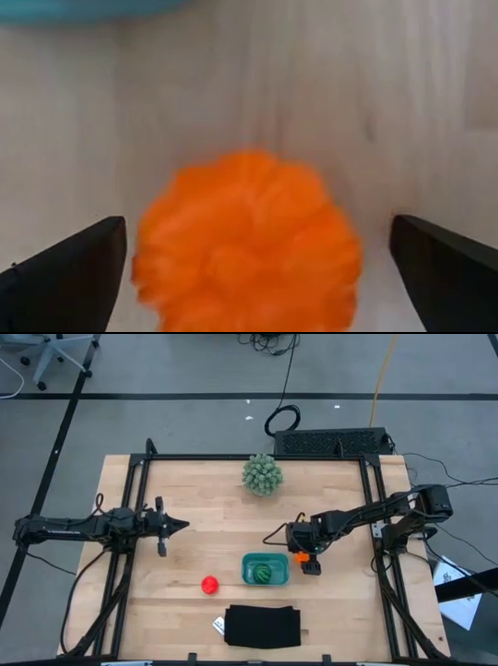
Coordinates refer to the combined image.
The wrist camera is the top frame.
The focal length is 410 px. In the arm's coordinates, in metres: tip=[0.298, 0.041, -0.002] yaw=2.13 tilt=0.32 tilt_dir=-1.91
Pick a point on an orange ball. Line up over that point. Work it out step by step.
Orange ball: pixel (247, 264)
Spot straight below the gripper: (259, 230)
Error right in the picture ≈ 0.001 m
Error up in the picture ≈ 0.001 m
Picture right, in the arm's axes = (cos(yaw), sin(yaw)) = (cos(2.13), sin(2.13)) = (-0.531, 0.848)
Picture up, in the arm's axes = (-sin(yaw), cos(yaw)) = (-0.848, -0.531)
Move = error right · picture right + error up · picture up = 0.001 · (-0.531, 0.848) + 0.001 · (-0.848, -0.531) = (-0.001, 0.000) m
Target = tip + move = (0.298, 0.041) + (-0.001, 0.000) = (0.297, 0.041) m
Distance to move = √((-0.001)² + 0.000²) = 0.001 m
Already lined up (within 0.02 m)? 0.001 < 0.02, so yes
